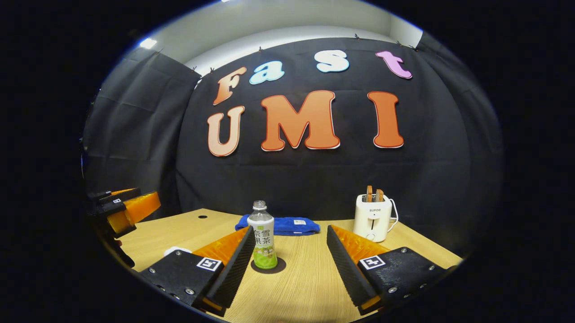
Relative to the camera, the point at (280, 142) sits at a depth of 54.1 cm.
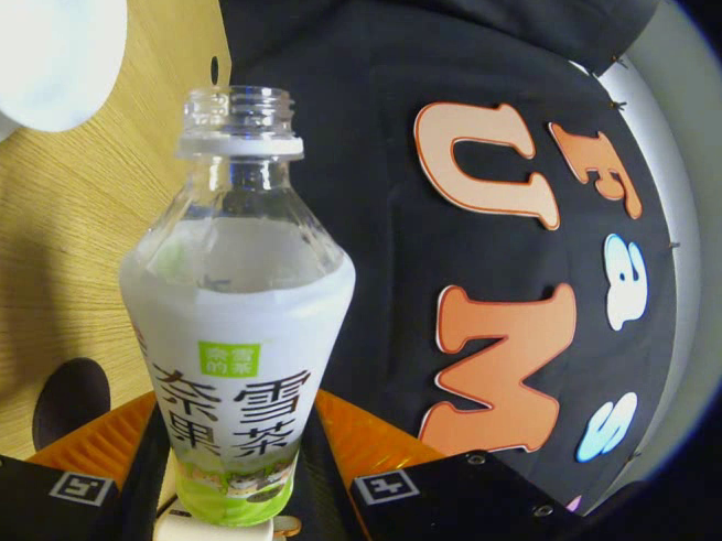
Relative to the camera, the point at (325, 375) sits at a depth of 46.0 cm.
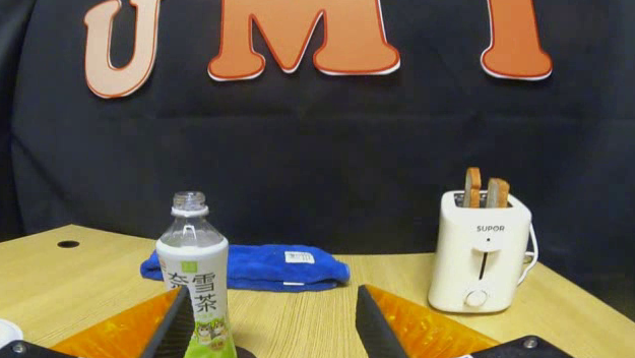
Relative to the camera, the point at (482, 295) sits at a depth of 29.5 cm.
